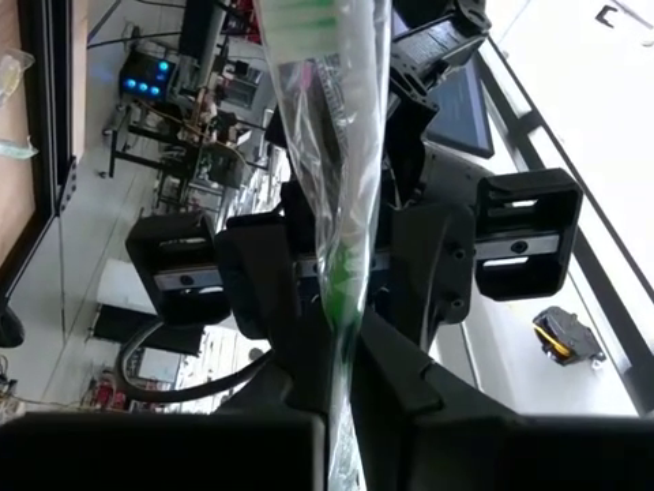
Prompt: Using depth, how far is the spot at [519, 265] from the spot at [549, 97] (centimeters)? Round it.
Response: 305 centimeters

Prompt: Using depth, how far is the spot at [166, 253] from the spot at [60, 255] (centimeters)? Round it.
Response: 427 centimeters

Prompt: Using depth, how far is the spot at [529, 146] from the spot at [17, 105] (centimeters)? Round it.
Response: 205 centimeters

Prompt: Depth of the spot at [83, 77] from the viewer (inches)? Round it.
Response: 22 inches

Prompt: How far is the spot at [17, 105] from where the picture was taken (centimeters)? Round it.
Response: 40 centimeters

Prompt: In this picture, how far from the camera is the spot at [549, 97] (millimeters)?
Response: 2814 millimeters

